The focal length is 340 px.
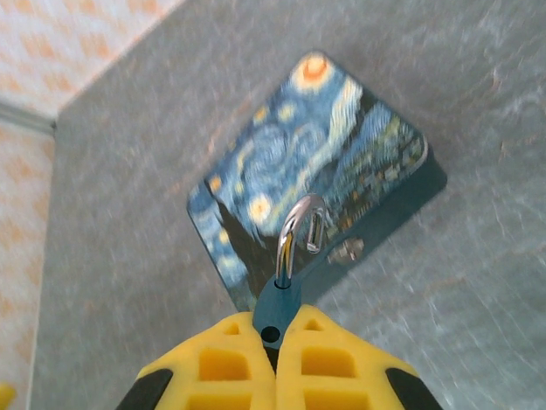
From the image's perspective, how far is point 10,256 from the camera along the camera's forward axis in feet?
2.226

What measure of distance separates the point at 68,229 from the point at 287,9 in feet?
1.676

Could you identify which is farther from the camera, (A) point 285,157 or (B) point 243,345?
(A) point 285,157

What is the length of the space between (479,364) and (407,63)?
237 millimetres

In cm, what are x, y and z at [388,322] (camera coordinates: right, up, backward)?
(8.8, -8.9, -25.8)

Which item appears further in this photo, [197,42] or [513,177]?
[197,42]

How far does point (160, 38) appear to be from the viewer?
545 millimetres

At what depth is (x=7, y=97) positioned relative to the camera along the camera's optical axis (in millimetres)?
713

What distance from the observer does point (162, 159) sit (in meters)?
0.474

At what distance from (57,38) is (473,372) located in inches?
28.99

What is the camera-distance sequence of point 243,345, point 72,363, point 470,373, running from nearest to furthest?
point 243,345 < point 470,373 < point 72,363

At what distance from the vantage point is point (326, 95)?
24.0 cm

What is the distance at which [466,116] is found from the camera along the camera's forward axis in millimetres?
252

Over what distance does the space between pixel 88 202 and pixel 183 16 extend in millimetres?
339

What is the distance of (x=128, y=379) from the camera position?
1.390 feet

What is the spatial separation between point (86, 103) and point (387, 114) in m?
0.646

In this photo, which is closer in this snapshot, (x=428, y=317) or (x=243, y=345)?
(x=243, y=345)

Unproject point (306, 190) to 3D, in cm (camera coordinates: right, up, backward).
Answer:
(2.3, 1.0, -23.6)

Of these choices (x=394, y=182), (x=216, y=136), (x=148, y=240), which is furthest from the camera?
(x=148, y=240)

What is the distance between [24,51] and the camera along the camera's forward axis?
60.4 centimetres

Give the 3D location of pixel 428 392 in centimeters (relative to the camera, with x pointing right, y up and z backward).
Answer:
(2.7, -3.3, -5.9)

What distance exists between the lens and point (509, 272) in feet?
0.719

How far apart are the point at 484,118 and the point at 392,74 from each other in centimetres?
8.7
